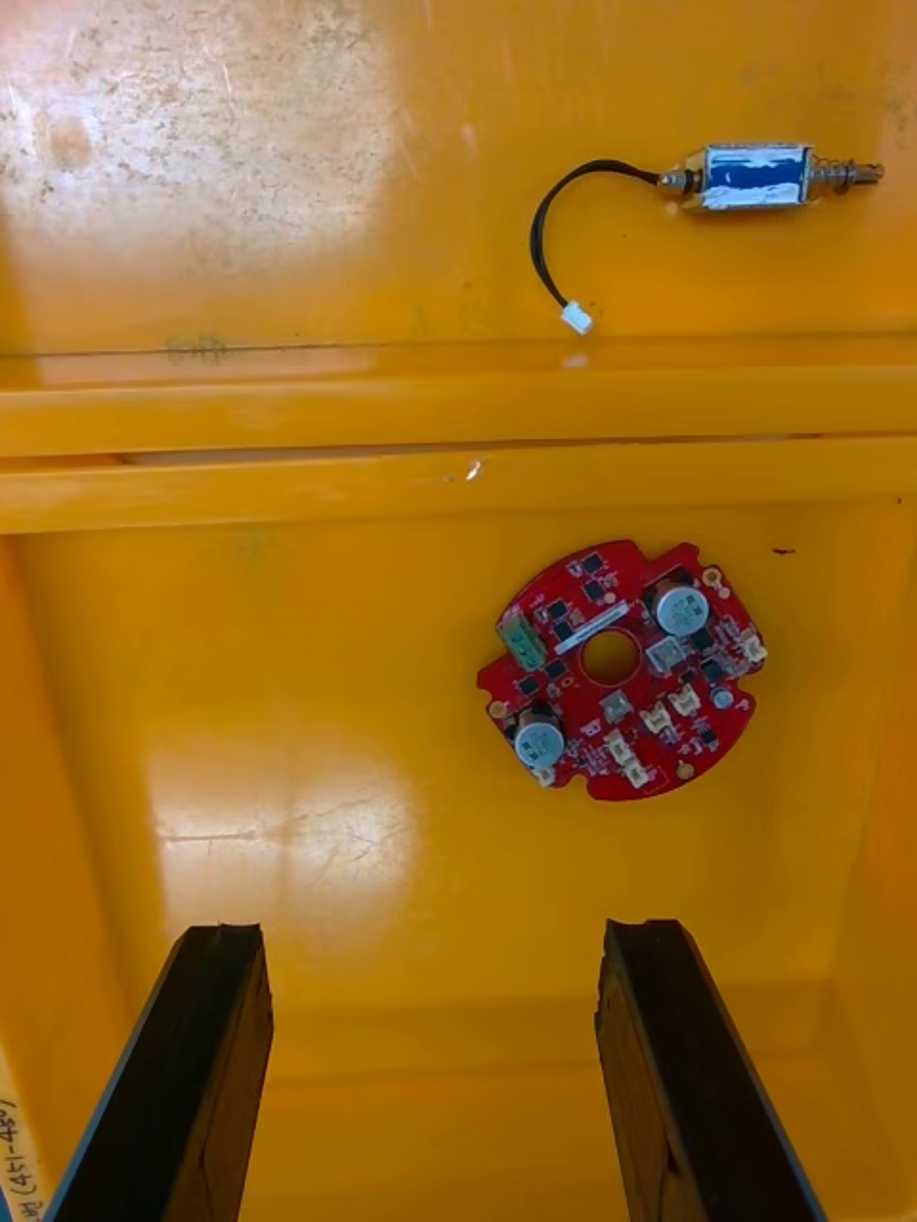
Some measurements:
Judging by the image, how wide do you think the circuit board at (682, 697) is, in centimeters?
9.0
